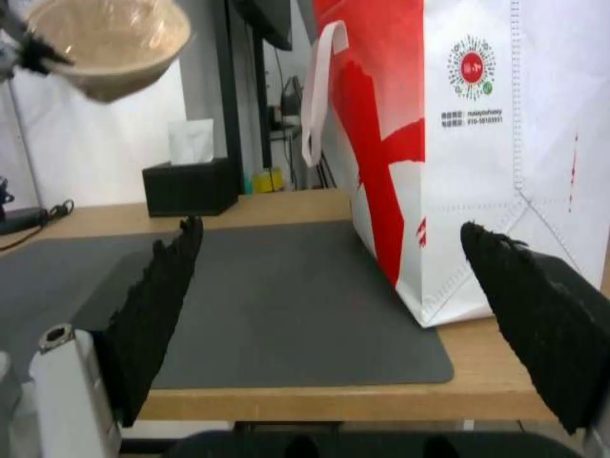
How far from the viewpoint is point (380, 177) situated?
0.338 meters

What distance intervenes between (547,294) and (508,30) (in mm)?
283

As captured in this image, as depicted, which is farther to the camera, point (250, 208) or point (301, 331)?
point (250, 208)

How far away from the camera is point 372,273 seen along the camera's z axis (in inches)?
17.84

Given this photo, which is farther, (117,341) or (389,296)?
(389,296)

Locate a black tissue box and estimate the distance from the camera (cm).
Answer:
(189,182), 75.4 cm

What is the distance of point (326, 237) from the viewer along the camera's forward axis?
58.2 cm

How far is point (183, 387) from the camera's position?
0.303 m

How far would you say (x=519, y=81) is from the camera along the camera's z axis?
29.0 centimetres

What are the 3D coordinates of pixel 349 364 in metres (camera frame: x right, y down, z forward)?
(0.044, 0.099, 0.308)

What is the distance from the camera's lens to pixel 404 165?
0.313 m

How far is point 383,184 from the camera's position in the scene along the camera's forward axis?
336mm

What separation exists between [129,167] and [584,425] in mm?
1081

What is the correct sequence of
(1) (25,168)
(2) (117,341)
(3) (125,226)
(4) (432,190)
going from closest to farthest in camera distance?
1. (2) (117,341)
2. (4) (432,190)
3. (3) (125,226)
4. (1) (25,168)

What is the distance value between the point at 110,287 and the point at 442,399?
0.918 feet

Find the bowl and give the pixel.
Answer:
[108, 54]

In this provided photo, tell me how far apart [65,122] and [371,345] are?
106.5 cm

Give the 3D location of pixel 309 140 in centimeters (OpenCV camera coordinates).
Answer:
(0.5, -8.7, 39.2)

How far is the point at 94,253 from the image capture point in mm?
606
